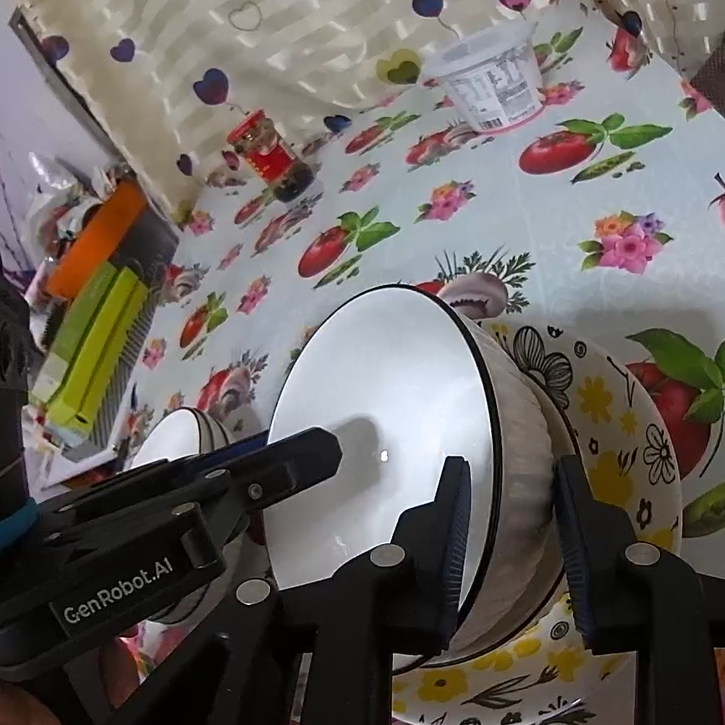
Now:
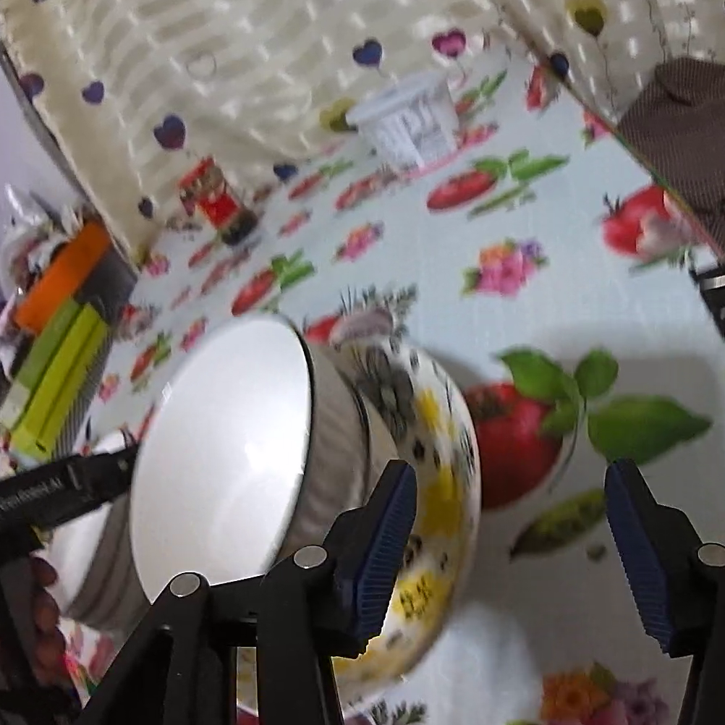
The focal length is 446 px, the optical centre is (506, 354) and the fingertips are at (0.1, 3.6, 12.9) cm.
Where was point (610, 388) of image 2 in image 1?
out of view
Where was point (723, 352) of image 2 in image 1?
out of view
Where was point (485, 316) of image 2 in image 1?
[613, 291]
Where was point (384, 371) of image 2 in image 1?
[536, 354]
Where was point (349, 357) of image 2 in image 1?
[494, 336]
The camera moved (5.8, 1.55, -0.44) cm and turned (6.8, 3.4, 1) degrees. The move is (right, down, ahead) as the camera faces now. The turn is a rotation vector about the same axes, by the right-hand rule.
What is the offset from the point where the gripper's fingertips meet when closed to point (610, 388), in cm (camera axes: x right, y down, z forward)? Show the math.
In image 1: out of view, so can't triangulate
Depth ~ 19.8 cm
Right of the camera = (x - centre x) * depth / focal length = (610 - 506) * 19.8 / 446 = 4.6 cm
Down from the camera = (y - centre y) * depth / focal length = (388 - 354) * 19.8 / 446 = 1.5 cm
From the fingertips = (right, down, depth) - fingertips = (4.6, 1.5, 19.8) - (0.1, 3.6, 12.9) = (4.5, -2.1, 6.9) cm
Between the fingers? no
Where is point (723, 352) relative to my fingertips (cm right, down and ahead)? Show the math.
In image 1: out of view, so can't triangulate
Depth ~ 18.7 cm
Right of the camera ~ 9.9 cm
Down from the camera ~ -0.1 cm
From the fingertips = (right, down, depth) - fingertips = (9.9, -0.1, 18.7) - (0.1, 3.6, 12.9) = (9.8, -3.7, 5.8) cm
Between the fingers? no
